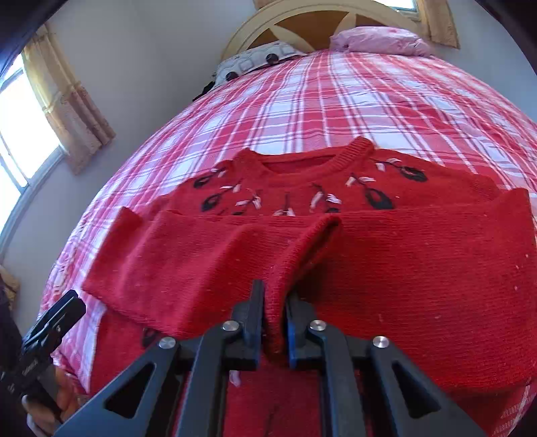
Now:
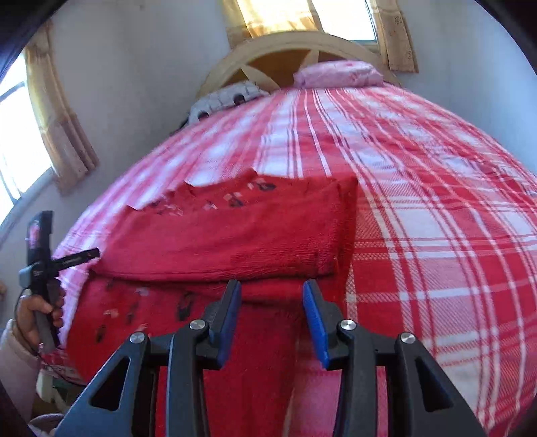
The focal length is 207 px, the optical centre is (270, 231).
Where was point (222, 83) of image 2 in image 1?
[249, 45]
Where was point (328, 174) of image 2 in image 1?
[468, 166]
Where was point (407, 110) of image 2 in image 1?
[475, 90]
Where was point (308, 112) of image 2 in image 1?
[376, 75]
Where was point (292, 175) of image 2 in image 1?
[426, 158]
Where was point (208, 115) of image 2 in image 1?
[239, 76]
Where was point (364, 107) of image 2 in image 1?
[435, 79]
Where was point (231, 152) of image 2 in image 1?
[300, 111]
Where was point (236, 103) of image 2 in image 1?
[270, 64]
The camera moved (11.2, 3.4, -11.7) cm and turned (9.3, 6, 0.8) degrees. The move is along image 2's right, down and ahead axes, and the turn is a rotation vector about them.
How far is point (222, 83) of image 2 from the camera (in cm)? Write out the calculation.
In image 1: (249, 45)
Lens distortion: too large to triangulate
Estimated depth ≈ 145.6 cm
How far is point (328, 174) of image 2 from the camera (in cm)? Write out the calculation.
In image 1: (468, 166)
Lens distortion: too large to triangulate
Estimated depth ≈ 28.0 cm
